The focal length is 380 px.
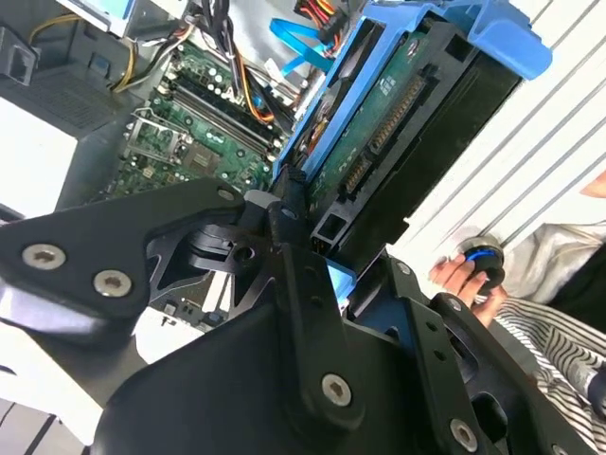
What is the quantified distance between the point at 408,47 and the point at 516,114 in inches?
16.59

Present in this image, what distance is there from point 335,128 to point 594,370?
0.82 meters

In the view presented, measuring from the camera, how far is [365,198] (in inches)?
4.76

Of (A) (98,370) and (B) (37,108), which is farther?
(B) (37,108)

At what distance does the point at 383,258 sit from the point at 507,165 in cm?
44.5

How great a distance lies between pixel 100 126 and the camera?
1.235 feet

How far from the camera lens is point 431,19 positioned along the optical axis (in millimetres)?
111

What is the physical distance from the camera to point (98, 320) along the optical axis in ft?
0.21

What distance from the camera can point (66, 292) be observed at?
0.208ft

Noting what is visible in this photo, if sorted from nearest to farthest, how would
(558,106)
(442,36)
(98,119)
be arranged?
(442,36), (98,119), (558,106)

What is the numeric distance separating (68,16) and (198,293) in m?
0.33

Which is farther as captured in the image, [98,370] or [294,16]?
[294,16]

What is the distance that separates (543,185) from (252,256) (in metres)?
0.52

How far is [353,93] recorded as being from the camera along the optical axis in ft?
0.47

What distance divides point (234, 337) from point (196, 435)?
0.02 meters

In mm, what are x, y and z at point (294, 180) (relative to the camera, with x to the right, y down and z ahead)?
(-3, -18, 157)

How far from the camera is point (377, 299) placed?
0.12 metres

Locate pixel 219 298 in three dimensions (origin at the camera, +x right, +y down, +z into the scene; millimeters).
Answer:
(-112, 100, 510)

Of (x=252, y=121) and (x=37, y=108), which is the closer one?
(x=37, y=108)

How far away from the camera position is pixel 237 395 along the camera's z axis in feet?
0.21

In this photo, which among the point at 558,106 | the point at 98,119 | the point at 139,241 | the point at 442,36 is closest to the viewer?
the point at 139,241

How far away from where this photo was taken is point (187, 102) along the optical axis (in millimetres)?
441

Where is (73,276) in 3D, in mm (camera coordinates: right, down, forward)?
(-41, 9, 66)
